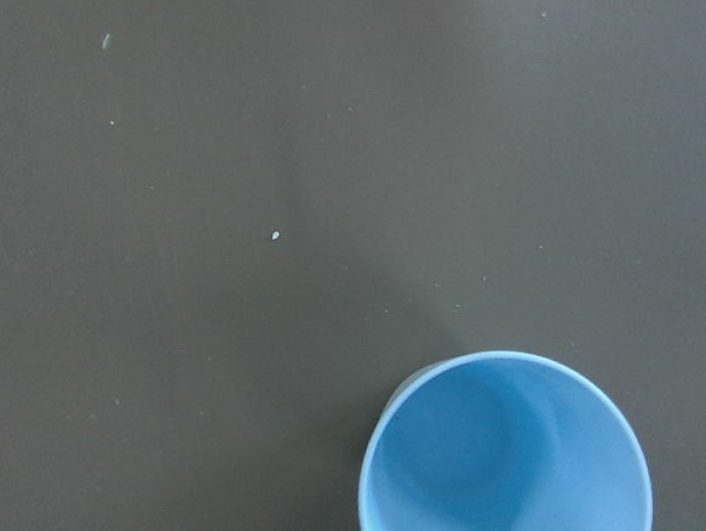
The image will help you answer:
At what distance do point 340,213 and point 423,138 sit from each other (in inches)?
1.88

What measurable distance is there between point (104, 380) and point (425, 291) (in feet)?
0.450

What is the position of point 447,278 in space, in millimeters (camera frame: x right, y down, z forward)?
(39, 5, 235)

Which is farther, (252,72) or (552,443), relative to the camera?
(252,72)

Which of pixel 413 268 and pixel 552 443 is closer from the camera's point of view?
pixel 552 443

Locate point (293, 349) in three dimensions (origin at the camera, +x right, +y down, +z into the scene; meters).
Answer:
(-0.024, 0.035, 0.233)

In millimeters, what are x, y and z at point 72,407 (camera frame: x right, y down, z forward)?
(-115, 58, 231)

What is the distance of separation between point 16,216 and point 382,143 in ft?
0.519

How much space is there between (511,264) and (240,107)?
13.3cm

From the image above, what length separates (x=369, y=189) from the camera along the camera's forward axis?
0.780 feet

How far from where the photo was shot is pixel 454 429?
228 mm

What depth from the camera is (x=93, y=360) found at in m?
0.232

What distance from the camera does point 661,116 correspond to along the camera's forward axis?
0.240 m

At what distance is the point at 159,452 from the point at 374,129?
161 mm

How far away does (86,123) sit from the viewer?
0.241 metres

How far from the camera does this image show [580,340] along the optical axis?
0.233 meters

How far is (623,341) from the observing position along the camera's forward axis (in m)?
0.233

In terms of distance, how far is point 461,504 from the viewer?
8.79 inches

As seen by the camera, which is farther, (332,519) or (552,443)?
(332,519)

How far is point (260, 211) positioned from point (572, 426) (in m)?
0.143

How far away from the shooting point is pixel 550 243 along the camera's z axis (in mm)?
236
